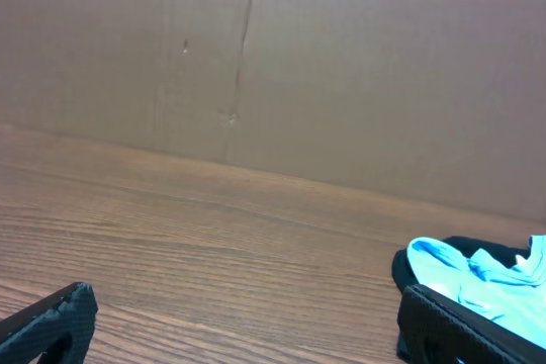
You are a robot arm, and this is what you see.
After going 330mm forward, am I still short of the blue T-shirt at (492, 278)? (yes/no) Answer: no
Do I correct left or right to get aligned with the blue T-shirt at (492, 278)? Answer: right
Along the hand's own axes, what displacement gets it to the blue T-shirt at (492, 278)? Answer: 296mm to the right / 199mm down / 238mm forward
